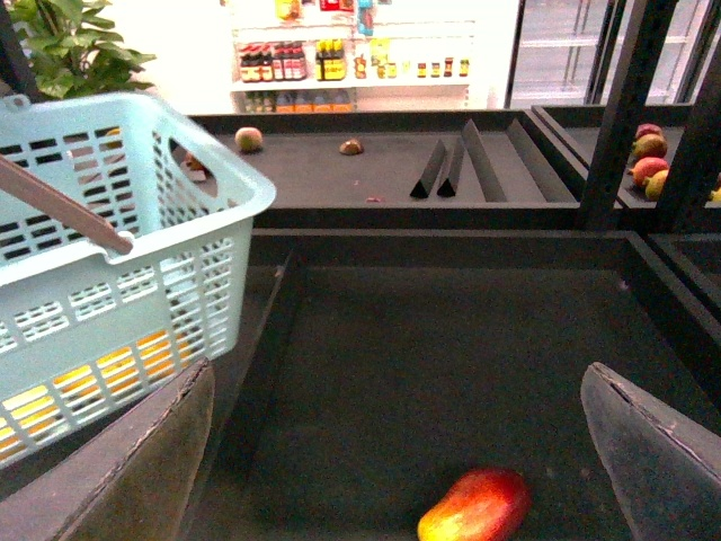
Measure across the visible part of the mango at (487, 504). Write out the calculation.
True size ~ 8.9 cm
Endpoints: (436, 504), (530, 504)
Apparent size = 530 - 436 = 94 px
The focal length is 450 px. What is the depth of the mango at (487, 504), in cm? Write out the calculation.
Distance from the camera = focal length * true size / apparent size = 450 * 8.9 / 94 = 42.6 cm
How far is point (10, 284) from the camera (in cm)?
26.8
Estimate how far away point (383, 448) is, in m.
0.537
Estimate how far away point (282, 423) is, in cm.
56.6
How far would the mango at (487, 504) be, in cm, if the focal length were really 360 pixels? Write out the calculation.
Distance from the camera = focal length * true size / apparent size = 360 * 8.9 / 94 = 34.1 cm
